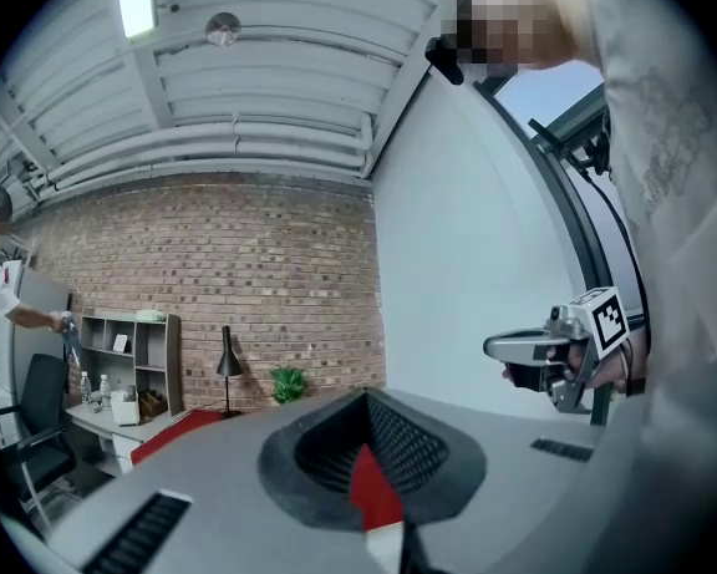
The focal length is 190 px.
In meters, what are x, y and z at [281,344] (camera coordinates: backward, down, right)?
(-1.133, 0.366, -0.494)

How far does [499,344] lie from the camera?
199mm

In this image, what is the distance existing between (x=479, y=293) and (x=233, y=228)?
157.2 centimetres

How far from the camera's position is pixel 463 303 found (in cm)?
73.9

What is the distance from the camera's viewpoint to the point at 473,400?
2.055ft

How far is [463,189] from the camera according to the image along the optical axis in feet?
2.441

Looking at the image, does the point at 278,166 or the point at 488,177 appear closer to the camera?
the point at 488,177

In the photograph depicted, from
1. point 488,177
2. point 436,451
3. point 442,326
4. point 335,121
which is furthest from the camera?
point 335,121

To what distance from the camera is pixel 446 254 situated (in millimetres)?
852

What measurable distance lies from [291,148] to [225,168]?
0.659 meters

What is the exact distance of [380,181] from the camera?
155.6cm

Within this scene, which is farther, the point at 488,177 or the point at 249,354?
the point at 249,354

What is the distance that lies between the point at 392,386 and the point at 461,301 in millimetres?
797

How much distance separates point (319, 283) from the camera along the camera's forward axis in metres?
1.314

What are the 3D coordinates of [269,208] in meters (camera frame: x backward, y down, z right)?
(-1.345, -0.618, -0.694)

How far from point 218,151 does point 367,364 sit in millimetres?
1950

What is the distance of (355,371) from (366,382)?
11.8cm

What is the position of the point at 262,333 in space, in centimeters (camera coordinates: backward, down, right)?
(-111.2, 29.2, -61.9)

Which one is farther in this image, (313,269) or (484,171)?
(313,269)

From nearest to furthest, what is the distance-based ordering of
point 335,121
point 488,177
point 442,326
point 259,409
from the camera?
point 488,177
point 442,326
point 259,409
point 335,121

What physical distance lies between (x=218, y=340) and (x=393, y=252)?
51.59 inches

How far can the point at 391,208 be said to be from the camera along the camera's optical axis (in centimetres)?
136.1

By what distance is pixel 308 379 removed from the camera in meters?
1.123
